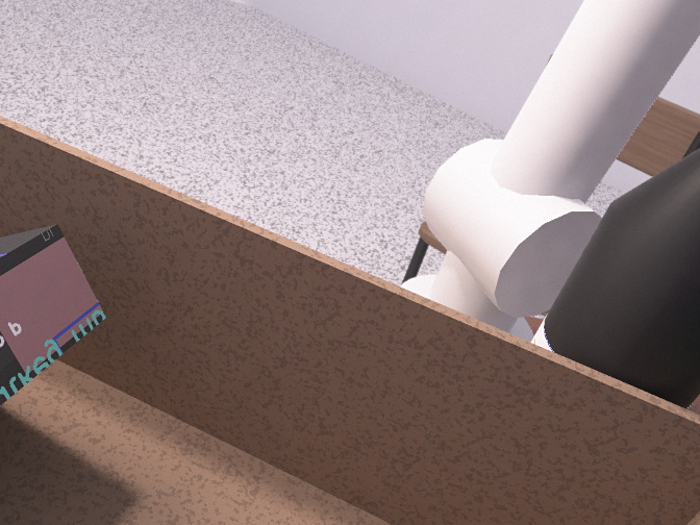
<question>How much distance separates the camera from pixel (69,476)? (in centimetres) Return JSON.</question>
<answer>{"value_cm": 38}</answer>
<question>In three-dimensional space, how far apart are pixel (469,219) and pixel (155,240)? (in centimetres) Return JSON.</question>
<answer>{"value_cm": 24}</answer>
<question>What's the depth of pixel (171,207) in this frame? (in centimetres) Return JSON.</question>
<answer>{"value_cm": 35}</answer>
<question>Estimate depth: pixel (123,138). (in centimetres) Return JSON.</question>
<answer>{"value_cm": 244}</answer>
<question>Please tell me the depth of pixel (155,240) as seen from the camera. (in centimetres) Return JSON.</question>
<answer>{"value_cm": 37}</answer>
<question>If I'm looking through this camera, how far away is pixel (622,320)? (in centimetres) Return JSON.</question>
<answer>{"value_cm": 32}</answer>
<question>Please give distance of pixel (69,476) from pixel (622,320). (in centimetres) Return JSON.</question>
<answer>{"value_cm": 32}</answer>
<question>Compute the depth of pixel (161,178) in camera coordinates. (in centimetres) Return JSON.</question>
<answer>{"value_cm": 227}</answer>
